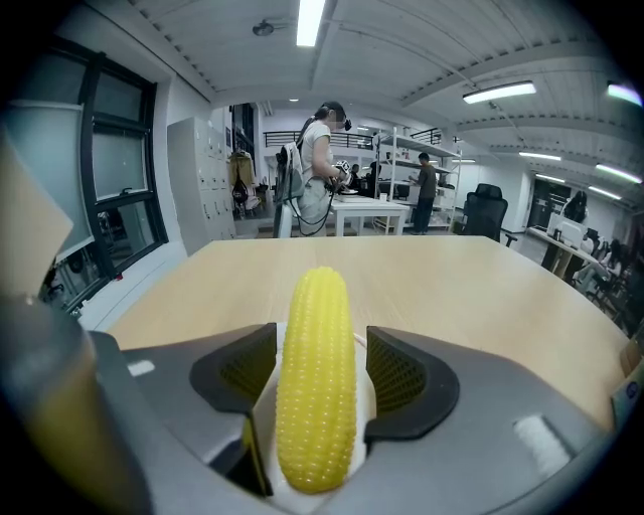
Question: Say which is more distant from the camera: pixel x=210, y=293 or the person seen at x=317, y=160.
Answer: person seen at x=317, y=160

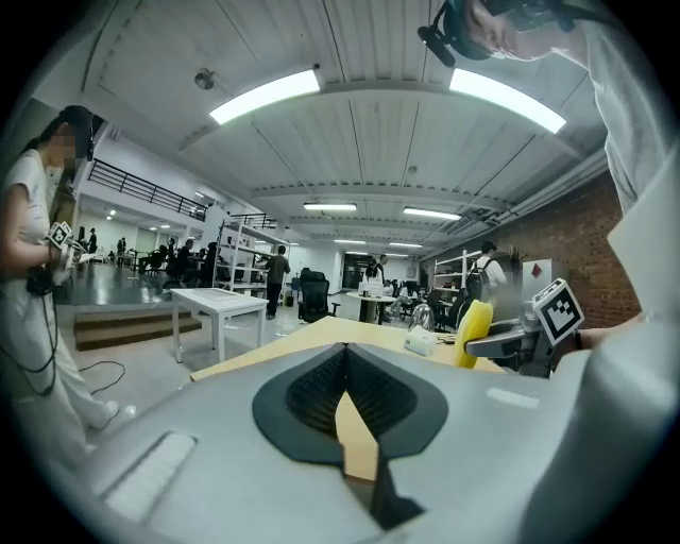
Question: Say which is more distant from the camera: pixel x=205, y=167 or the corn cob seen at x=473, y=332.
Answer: pixel x=205, y=167

